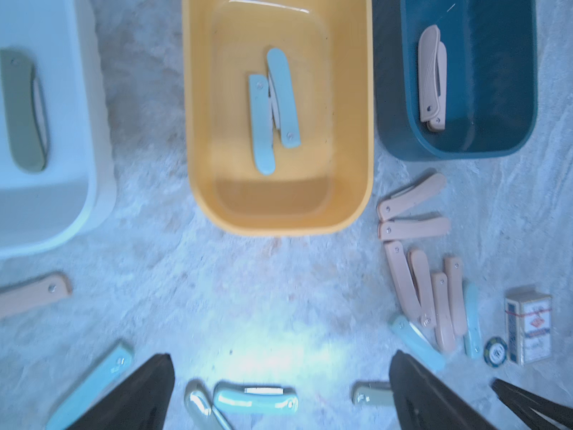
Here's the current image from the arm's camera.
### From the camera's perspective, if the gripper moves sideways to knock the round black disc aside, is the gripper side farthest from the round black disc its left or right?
left

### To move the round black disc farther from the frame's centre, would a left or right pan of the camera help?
left

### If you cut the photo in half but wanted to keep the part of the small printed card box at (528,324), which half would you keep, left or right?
right

